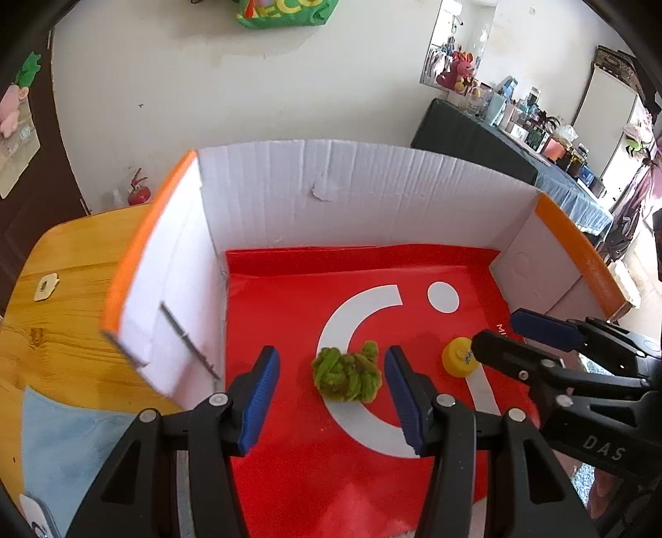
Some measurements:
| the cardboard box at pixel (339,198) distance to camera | 15.8 cm |
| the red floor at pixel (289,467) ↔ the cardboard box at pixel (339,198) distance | 16.9 cm |
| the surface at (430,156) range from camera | 14.2 cm |
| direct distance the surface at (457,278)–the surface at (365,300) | 9.9 cm |
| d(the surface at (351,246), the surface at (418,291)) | 7.0 cm |
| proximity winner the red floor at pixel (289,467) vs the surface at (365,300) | the red floor at pixel (289,467) |
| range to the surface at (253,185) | 13.7 cm |
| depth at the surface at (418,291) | 20.7 cm |
